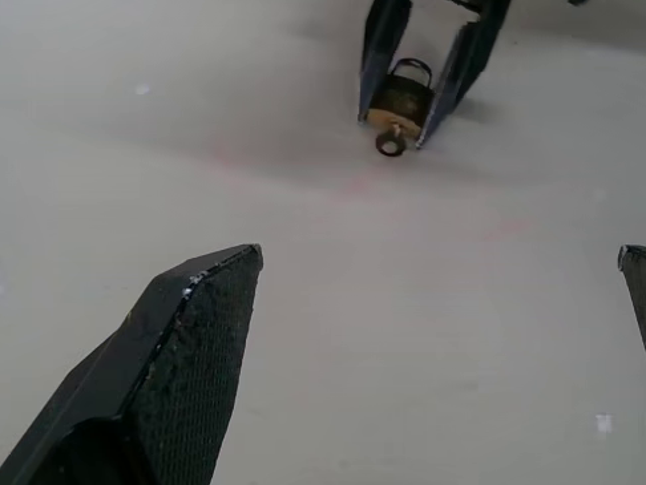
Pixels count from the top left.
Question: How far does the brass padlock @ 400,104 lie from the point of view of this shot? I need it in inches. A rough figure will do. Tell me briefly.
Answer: The brass padlock @ 400,104 is at a depth of 8 in.

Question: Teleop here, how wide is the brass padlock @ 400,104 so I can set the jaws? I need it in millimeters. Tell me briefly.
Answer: The brass padlock @ 400,104 is approximately 21 mm in width.

